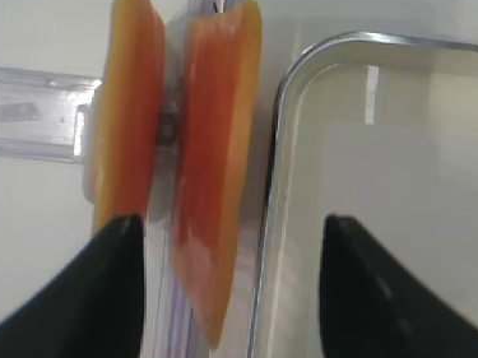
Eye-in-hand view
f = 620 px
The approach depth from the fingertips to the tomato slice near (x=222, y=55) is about 0.07 m.
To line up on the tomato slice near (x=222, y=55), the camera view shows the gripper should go up.
